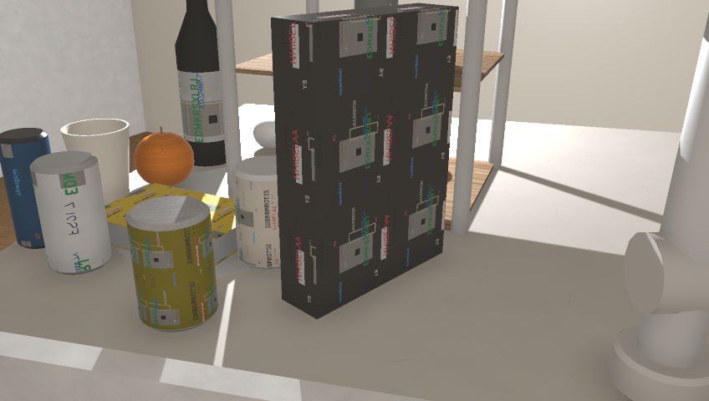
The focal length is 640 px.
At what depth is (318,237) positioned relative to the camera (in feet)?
1.910

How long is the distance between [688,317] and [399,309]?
0.258 metres

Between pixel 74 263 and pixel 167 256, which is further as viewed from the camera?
pixel 74 263

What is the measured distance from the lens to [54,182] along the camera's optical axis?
0.646 meters

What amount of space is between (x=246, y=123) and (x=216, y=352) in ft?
2.489

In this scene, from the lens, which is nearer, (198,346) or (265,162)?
(198,346)

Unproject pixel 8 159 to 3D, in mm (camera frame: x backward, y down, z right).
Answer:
(-702, -45, -380)

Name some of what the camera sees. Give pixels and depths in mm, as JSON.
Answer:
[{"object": "box", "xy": [360, 146], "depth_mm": 590}, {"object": "can", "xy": [173, 262], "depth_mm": 562}, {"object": "cup", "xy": [104, 150], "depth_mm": 812}, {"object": "ball", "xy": [265, 132], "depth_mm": 1074}]

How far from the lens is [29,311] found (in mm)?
624

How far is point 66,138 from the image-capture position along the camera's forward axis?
806mm

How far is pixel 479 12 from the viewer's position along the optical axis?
0.688 meters

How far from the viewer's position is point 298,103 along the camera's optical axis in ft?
1.793

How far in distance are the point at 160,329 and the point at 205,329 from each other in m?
0.041

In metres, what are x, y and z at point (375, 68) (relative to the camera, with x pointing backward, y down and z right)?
(-0.577, -0.119, 0.019)

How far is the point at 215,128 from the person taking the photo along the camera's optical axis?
1.003 meters

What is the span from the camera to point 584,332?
0.598m

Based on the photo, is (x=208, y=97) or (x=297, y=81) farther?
(x=208, y=97)

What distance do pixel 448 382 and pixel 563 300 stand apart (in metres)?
0.189
